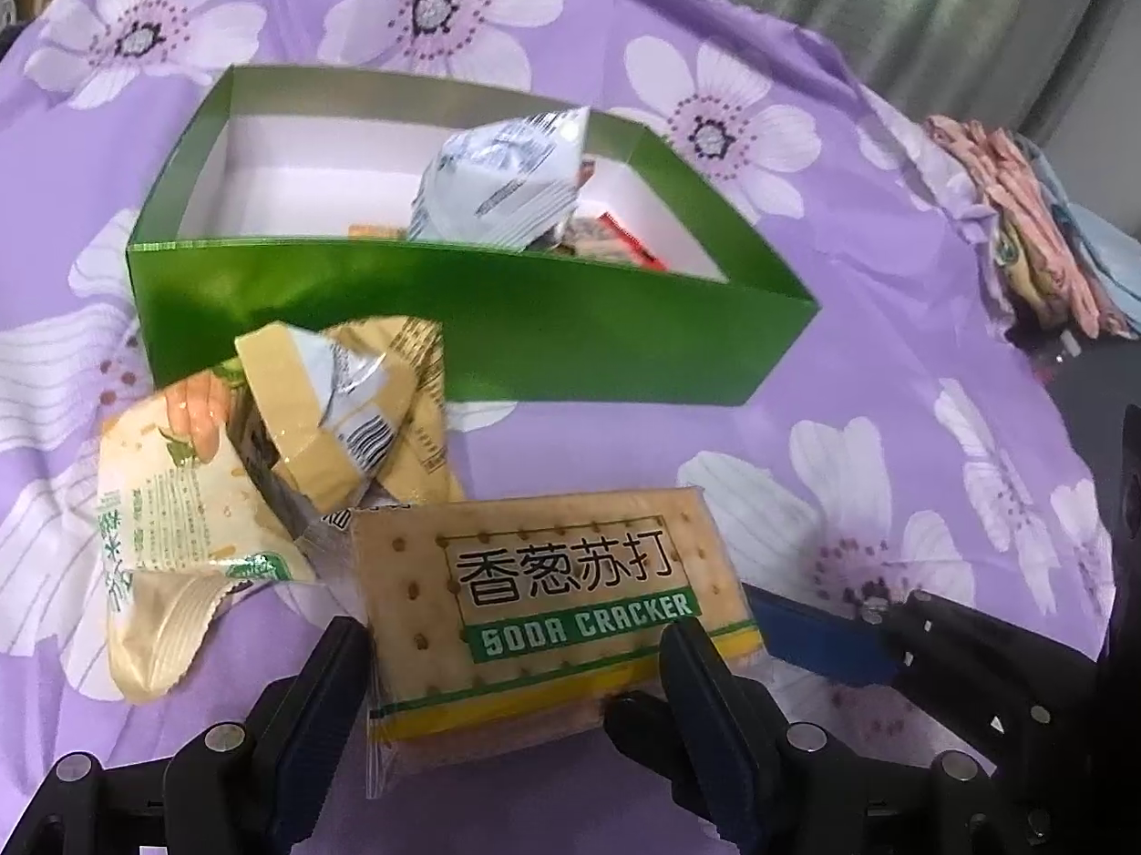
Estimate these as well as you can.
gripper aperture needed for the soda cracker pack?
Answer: 5.6 centimetres
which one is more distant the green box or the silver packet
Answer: The green box
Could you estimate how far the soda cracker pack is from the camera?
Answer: 12.4 centimetres
